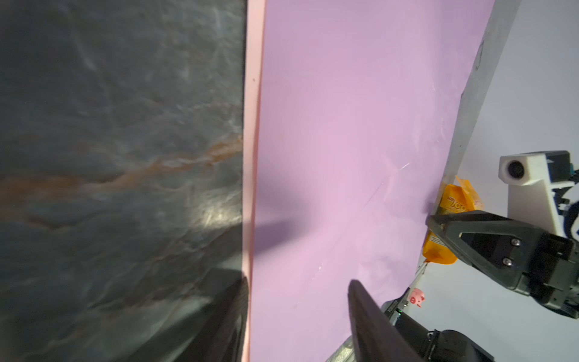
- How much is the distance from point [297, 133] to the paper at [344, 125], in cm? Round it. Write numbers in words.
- Three centimetres.
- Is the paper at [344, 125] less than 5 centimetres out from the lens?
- No.
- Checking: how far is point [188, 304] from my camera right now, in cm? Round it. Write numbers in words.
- Eight centimetres.
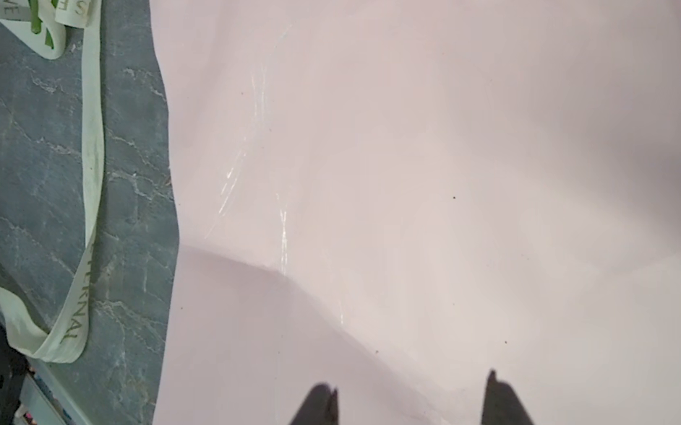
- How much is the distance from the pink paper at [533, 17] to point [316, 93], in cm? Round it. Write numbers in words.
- Eleven centimetres.
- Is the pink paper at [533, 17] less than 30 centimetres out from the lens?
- Yes.
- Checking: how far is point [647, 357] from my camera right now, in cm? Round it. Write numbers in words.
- Sixteen centimetres.
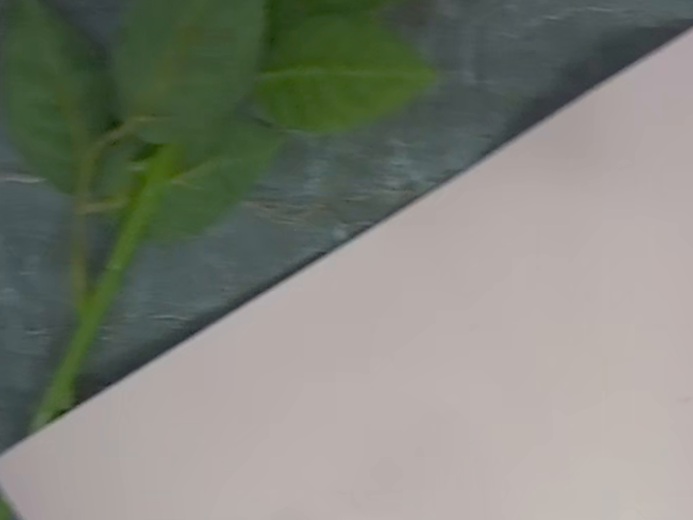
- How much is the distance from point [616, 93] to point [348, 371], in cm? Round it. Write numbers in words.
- Thirteen centimetres.
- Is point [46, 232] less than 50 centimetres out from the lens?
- Yes.
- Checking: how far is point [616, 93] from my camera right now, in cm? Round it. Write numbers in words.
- Twenty-three centimetres.
